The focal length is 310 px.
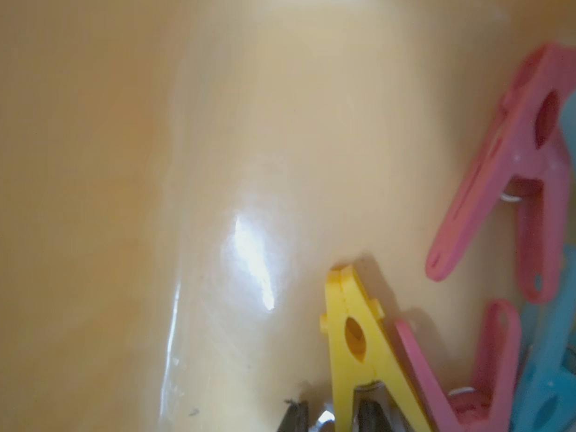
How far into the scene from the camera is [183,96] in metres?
0.084

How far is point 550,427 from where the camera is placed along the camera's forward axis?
72mm

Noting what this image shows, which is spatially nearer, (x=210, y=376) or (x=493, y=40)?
(x=493, y=40)

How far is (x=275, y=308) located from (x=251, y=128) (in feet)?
0.154

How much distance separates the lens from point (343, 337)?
0.078 meters

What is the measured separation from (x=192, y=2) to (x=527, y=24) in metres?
0.077

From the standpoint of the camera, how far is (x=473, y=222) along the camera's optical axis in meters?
0.069

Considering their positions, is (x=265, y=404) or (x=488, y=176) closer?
(x=488, y=176)

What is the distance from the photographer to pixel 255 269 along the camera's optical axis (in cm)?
9.1

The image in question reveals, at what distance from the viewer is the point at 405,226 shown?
8.2 cm

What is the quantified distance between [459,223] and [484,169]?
13mm

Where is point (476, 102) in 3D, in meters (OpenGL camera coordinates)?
(0.048, 0.027, -0.075)

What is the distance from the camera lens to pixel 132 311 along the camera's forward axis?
9.2 centimetres

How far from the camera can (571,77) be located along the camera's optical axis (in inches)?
2.41

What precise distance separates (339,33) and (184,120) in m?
0.043

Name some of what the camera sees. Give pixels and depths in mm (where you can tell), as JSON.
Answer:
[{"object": "yellow clothespin", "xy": [357, 341], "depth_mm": 81}, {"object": "storage box", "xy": [93, 181]}]

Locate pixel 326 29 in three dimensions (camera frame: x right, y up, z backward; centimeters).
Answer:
(1.0, 4.2, -7.9)
